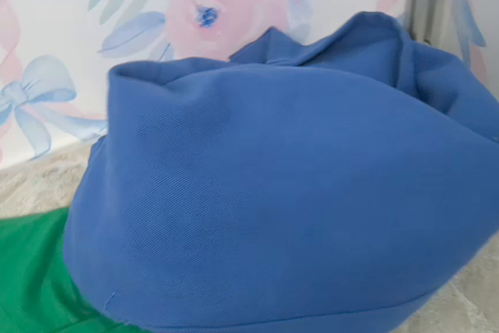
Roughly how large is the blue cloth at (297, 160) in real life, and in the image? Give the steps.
Physical size: about 33.7 cm
Edge pixels: (154, 332), (406, 31)
Apparent size = sqrt((406 - 154)^2 + (332 - 31)^2) = 393 px
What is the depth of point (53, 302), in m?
0.367
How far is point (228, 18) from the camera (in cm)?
46.0
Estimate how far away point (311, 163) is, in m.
0.259
